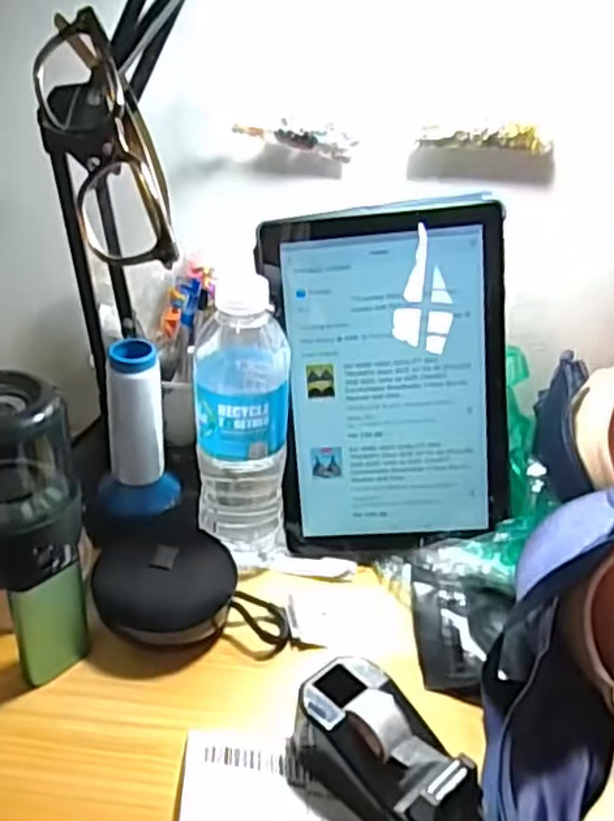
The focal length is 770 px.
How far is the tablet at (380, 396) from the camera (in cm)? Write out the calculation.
Edges: (380, 204), (380, 551)
Physical size ≈ 23.9 cm
Size in the image = 551 - 204 = 347 px
Distance from the camera = focal length · physical size / size in the image = 770 · 23.9 / 347 = 53.0 cm
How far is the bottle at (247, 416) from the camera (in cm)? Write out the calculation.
Edges: (243, 270), (243, 564)
Physical size ≈ 19.8 cm
Size in the image = 564 - 270 = 294 px
Distance from the camera = focal length · physical size / size in the image = 770 · 19.8 / 294 = 51.9 cm
